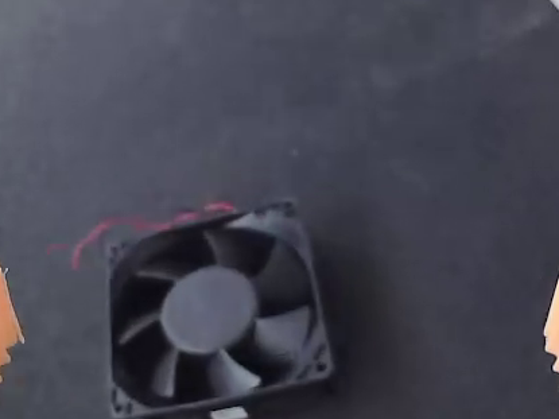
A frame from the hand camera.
[request] To grasp the fan located at (218, 321), what opening width is needed?
Options: 47 millimetres | 89 millimetres | 25 millimetres
[reply] 89 millimetres
[request] how far away is the fan located at (218, 321) from the camera in this shot
Options: 485 millimetres | 302 millimetres
[reply] 302 millimetres
